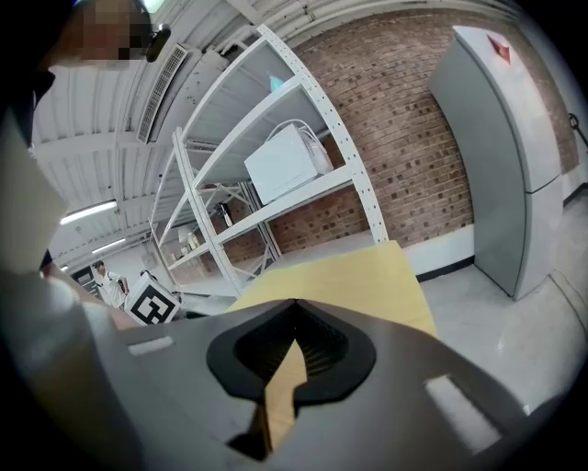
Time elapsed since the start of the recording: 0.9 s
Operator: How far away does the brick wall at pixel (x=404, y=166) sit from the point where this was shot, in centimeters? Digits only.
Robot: 80.9
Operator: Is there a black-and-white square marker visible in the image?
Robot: Yes, a black-and-white square marker is visible.
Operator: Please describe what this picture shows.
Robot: A wide-angle view from a gripper shows a yellow tabletop in front of white metal shelving, with a brick wall and a tall pale refrigerator-like cabinet behind.
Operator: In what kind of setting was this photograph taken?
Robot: An indoor workshop or laboratory-like room.
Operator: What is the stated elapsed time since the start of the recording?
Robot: 0.9 seconds.
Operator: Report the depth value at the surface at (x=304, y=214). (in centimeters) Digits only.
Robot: 123.4
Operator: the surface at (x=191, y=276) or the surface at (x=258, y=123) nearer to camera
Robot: surface at (x=258, y=123)
